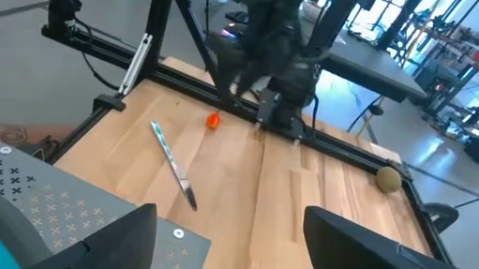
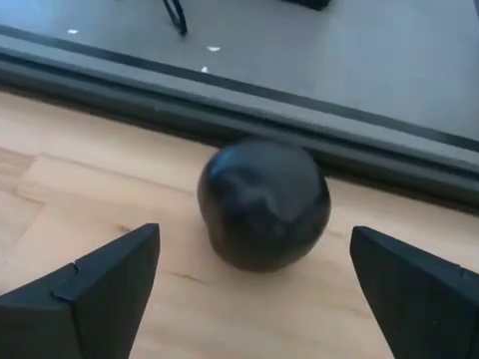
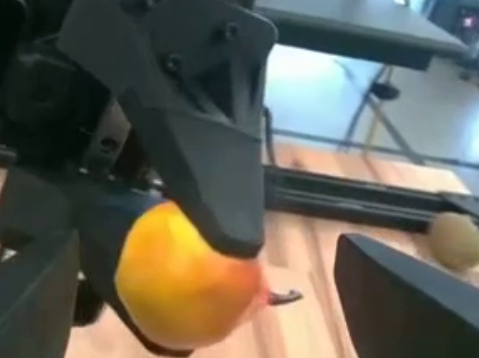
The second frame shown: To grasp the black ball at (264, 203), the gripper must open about 5.3 centimeters.
